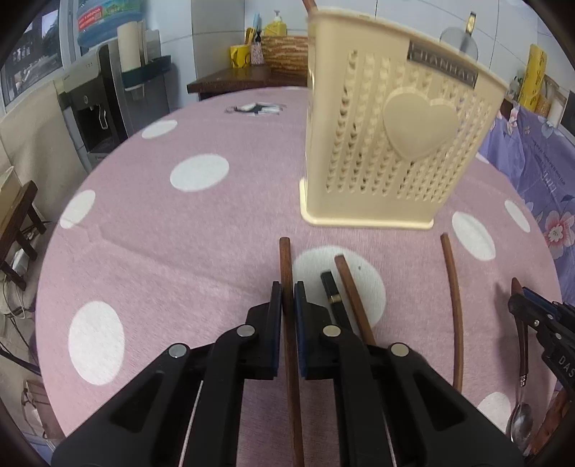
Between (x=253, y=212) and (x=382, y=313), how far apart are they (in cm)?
13.0

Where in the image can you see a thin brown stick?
(454, 309)

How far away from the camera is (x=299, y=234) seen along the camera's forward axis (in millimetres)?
174

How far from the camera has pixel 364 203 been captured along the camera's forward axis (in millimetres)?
163

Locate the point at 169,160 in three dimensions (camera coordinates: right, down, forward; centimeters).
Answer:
(-15.1, -9.2, 24.3)

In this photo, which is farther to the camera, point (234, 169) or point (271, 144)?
point (271, 144)

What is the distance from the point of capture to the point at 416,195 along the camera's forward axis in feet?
0.51

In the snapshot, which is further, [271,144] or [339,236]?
[271,144]

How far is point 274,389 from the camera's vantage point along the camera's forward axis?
103 millimetres

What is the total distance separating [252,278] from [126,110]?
762 millimetres

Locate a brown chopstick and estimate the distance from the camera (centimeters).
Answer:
(286,259), 15.2 centimeters

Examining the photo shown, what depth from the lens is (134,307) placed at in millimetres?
126

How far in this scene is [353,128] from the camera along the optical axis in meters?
0.11

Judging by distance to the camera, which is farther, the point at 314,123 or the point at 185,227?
the point at 185,227

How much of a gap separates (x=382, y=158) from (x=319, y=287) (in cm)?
9.6

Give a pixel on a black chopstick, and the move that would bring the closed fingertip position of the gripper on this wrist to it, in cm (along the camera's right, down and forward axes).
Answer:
(331, 287), offset (2.9, 0.2, 0.9)

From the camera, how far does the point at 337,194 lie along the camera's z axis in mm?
157

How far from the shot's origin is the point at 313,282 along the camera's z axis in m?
0.15

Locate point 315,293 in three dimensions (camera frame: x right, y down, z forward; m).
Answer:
(0.019, 0.040, 0.143)

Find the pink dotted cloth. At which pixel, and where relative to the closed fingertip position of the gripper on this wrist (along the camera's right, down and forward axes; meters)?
(144, 223), offset (-0.134, -0.044, 0.046)

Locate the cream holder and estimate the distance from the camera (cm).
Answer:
[392,144], 11.8 cm

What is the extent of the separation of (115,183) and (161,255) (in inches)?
6.23
